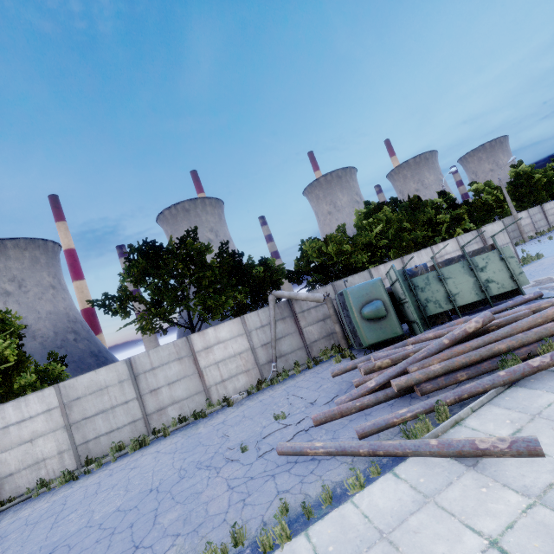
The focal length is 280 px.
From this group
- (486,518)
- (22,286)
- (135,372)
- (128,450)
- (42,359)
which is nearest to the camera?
(486,518)

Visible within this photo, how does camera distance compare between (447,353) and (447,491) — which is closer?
(447,491)

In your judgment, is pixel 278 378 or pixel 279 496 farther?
pixel 278 378

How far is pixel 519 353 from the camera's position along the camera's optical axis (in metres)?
7.77

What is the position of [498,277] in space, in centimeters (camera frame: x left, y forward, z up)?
(-1059, 1326, -2)

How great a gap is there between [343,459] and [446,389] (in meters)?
3.68

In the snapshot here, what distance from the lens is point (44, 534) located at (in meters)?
7.79

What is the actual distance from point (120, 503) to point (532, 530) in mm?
9528

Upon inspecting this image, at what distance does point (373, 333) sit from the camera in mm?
12359

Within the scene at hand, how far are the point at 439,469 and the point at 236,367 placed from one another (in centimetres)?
1078

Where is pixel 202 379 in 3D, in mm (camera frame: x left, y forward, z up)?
(3772, 13953, -5167)

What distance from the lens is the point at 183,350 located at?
46.1 feet

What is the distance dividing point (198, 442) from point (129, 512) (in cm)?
300

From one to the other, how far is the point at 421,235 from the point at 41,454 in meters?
27.2

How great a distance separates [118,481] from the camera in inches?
370

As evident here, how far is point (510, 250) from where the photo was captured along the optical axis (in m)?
13.3

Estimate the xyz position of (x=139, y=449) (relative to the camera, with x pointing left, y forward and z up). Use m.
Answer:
(5.76, 11.62, -7.25)

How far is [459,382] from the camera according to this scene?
7.78 metres

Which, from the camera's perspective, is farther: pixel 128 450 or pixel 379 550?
pixel 128 450

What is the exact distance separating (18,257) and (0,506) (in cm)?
9073

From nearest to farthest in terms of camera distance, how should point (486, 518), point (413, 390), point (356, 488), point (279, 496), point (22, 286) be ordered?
point (486, 518)
point (356, 488)
point (279, 496)
point (413, 390)
point (22, 286)

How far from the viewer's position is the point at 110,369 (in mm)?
12875

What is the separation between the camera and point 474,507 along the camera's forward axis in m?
4.22
